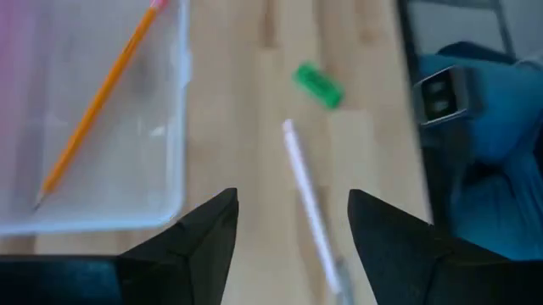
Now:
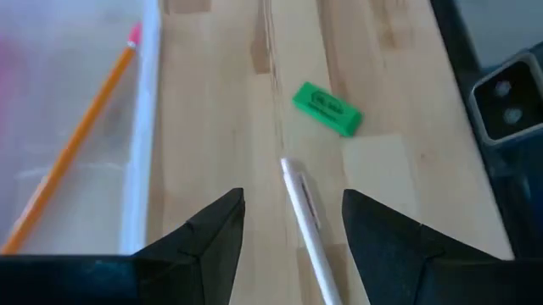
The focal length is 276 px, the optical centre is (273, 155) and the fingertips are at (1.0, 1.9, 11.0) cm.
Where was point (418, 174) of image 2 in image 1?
[377, 141]
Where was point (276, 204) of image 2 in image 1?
[278, 155]
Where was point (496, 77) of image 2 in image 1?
[432, 79]
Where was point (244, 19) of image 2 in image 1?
out of view
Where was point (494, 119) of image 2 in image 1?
[428, 107]
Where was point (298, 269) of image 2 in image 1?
[294, 203]
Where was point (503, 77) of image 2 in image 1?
[437, 79]
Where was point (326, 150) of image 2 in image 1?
[316, 118]
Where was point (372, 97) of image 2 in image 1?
[352, 79]
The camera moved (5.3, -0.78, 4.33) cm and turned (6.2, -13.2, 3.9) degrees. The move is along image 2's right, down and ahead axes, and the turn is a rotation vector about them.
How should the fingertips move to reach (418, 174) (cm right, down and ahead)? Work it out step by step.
Same point in image 1: (377, 141)
Lens distortion: small
Without the rotation = (377, 141) rotated by (-6.2, 13.2, -3.9) degrees = (458, 161)
Disparity in x = 458 - 418 = 40 px
Pixels from centre = 458 - 273 = 185 px
Depth = (focal length * move right - pixels from centre * move ahead) / disparity = (276 * 5.3 - 185 * 4.33) / 40 = (1462.8 - 801.05) / 40 = 661.75 / 40 = 16.5 cm
Right of the camera = (x - centre x) * depth / focal length = (418 - 273) * 16.5 / 276 = 8.7 cm
Down from the camera = (y - centre y) * depth / focal length = (174 - 155) * 16.5 / 276 = 1.1 cm
Offset = (right, down, depth) - fingertips = (8.7, 1.1, 16.5) - (1.0, 1.9, 11.0) = (7.7, -0.8, 5.5) cm
Between the fingers? no
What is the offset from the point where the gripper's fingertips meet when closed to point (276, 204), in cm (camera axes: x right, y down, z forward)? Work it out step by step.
Same point in image 1: (278, 155)
Lens distortion: small
Without the rotation = (278, 155) rotated by (-6.2, 13.2, -3.9) degrees = (344, 183)
Disparity in x = 344 - 276 = 68 px
Pixels from centre = 344 - 273 = 71 px
Depth = (focal length * move right - pixels from centre * move ahead) / disparity = (276 * 5.3 - 71 * 4.33) / 68 = (1462.8 - 307.43) / 68 = 1155.37 / 68 = 17.0 cm
Right of the camera = (x - centre x) * depth / focal length = (276 - 273) * 17.0 / 276 = 0.2 cm
Down from the camera = (y - centre y) * depth / focal length = (204 - 155) * 17.0 / 276 = 3.0 cm
Offset = (right, down, depth) - fingertips = (0.2, 3.0, 17.0) - (1.0, 1.9, 11.0) = (-0.8, 1.1, 6.0) cm
Between the fingers? no
